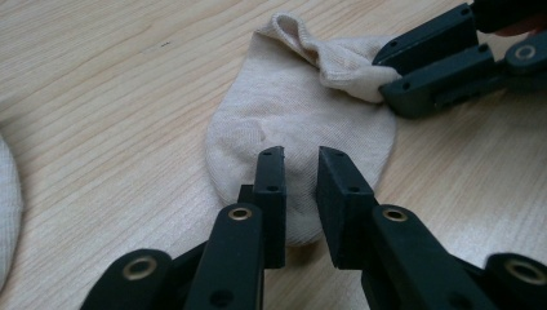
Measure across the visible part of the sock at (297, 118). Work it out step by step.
Actual span ≈ 7.7 cm
Edge pixels: (232, 86), (385, 162)
Span in the image = √((385 - 232)² + (162 - 86)²) = 171 px
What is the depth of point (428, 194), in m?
0.115
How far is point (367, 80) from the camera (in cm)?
11.0
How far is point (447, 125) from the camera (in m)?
0.134
